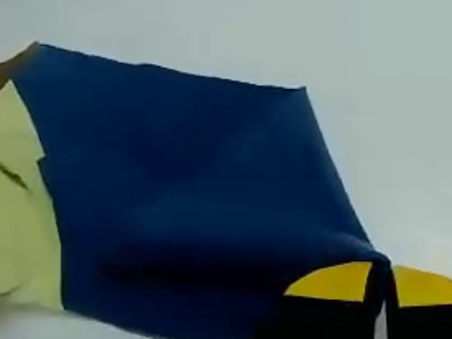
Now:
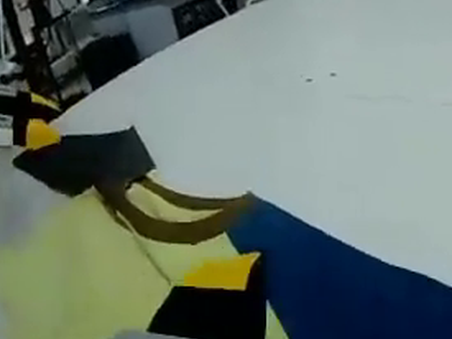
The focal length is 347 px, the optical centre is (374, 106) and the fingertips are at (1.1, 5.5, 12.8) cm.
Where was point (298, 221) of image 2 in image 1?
[76, 54]
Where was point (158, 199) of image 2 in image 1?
out of view
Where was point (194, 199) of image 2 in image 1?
out of view
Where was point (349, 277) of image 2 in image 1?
[127, 91]
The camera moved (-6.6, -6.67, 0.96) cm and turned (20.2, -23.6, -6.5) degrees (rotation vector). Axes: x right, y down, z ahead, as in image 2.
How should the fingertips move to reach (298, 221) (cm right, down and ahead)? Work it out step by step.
Same point in image 1: (76, 54)
Lens distortion: too large to triangulate
Depth ≈ 24.4 cm
Right of the camera ≈ -5.6 cm
Down from the camera ≈ 8.6 cm
Offset = (right, down, depth) − fingertips = (-5.6, 8.6, 24.4) − (1.1, 5.5, 12.8) = (-6.7, 3.1, 11.6) cm
Between the fingers? no
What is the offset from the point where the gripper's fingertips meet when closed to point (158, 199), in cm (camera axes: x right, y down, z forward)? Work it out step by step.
Same point in image 1: out of view, so can't triangulate
Depth ≈ 25.1 cm
Right of the camera ≈ -18.7 cm
Down from the camera ≈ 8.1 cm
Offset = (right, down, depth) − fingertips = (-18.7, 8.1, 25.1) − (1.1, 5.5, 12.8) = (-19.8, 2.6, 12.3) cm
Between the fingers? no
